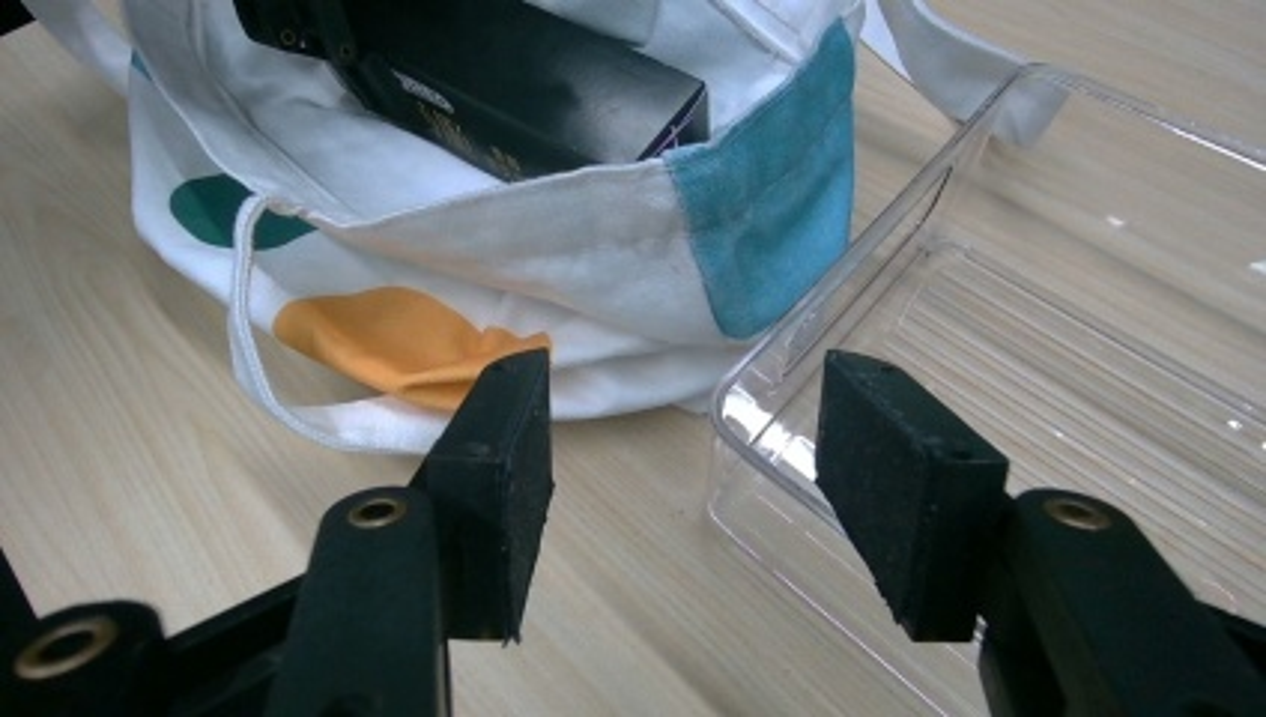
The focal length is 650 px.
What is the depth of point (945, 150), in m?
0.18
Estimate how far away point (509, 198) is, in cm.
16.4
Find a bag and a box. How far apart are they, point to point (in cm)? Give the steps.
Bag: pixel (661, 249), depth ≈ 16.8 cm
Box: pixel (1052, 276), depth ≈ 24.6 cm
Difference across the image ≈ 15.3 cm
Depth difference = 24.6 - 16.8 = 7.8 cm
Distance = √(difference across the image² + depth difference²) = √(15.3² + 7.8²) = 17.2 cm
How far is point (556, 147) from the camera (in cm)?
21.9
